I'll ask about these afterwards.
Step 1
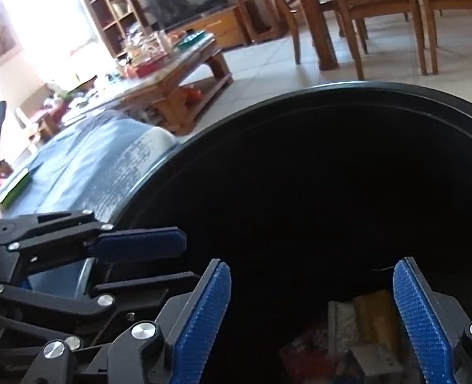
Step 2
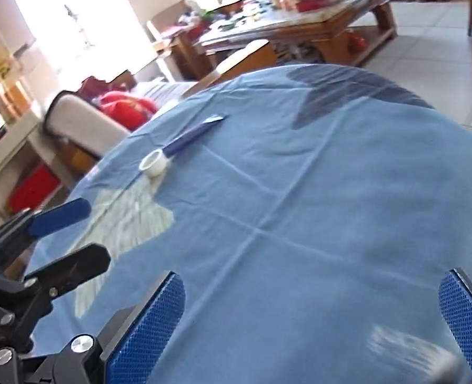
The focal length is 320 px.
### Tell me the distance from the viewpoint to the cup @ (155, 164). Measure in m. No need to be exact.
0.4 m

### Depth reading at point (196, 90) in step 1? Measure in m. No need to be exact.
2.3 m

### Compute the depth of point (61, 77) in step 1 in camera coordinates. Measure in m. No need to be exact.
3.8 m

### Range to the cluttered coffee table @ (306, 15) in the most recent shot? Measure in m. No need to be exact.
1.7 m

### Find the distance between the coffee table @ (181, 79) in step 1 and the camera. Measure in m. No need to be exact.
2.1 m

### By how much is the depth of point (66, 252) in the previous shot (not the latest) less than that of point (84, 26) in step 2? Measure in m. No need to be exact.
2.8 m

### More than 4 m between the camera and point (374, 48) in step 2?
no

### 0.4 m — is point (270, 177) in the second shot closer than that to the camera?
yes

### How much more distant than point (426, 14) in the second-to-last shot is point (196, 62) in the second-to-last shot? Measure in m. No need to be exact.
0.9 m

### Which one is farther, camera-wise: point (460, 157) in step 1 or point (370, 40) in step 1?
point (370, 40) in step 1

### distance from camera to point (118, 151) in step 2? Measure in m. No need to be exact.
0.5 m

